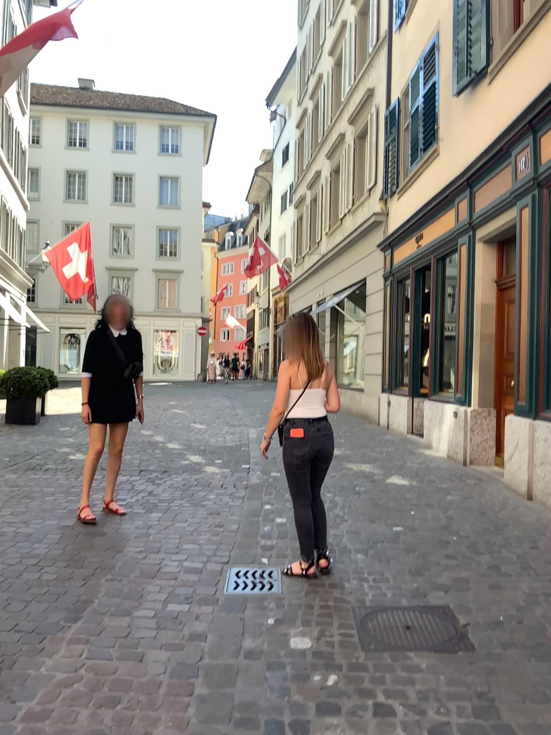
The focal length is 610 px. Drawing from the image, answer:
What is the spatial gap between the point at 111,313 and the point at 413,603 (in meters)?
3.06

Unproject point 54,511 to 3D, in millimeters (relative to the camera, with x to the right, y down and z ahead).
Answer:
(-1700, 1114, 4691)

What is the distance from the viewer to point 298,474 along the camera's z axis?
11.9 feet

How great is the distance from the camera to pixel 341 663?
2.60 metres

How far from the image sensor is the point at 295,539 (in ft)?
13.5

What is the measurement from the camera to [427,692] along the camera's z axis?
2.39 meters

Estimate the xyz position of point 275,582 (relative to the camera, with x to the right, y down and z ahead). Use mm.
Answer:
(-7, 1243, 3506)

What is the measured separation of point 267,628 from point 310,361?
4.80 feet

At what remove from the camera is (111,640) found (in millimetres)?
2729

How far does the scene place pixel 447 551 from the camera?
4.03 metres

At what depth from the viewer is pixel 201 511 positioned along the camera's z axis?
193 inches

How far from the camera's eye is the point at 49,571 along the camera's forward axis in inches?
139

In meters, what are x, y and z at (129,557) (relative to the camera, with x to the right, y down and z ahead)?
(-0.92, 1.19, 3.82)

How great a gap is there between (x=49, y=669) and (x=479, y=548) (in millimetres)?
2782

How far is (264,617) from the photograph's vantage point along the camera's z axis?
305 centimetres

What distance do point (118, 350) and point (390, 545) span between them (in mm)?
2489

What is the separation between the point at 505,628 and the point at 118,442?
3.08 metres
